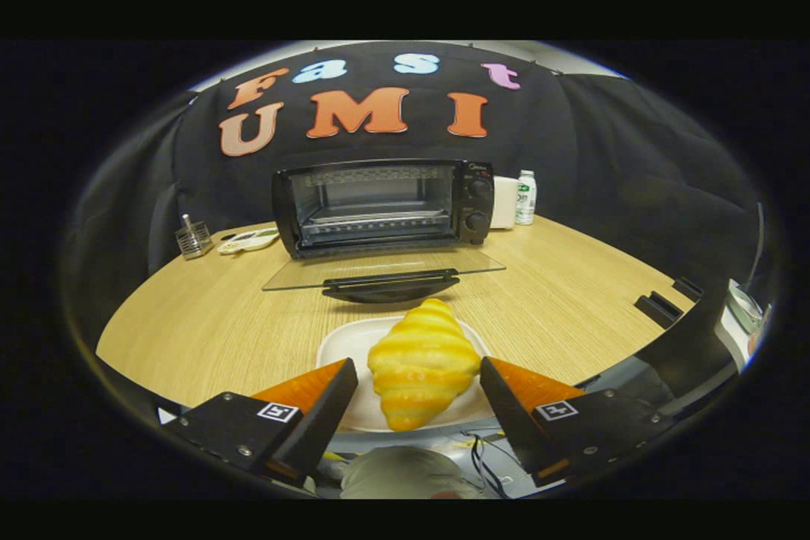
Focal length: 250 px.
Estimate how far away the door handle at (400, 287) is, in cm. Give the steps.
True span ≈ 15.0 cm
Edges: (323, 294), (458, 282)
Span in the image = √((458 - 323)² + (294 - 282)²) = 136 px
Depth = focal length × true span / span in the image = 250 × 15.0 / 136 = 27.6 cm
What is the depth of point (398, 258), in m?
0.42
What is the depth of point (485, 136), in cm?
77.2
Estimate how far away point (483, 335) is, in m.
0.24
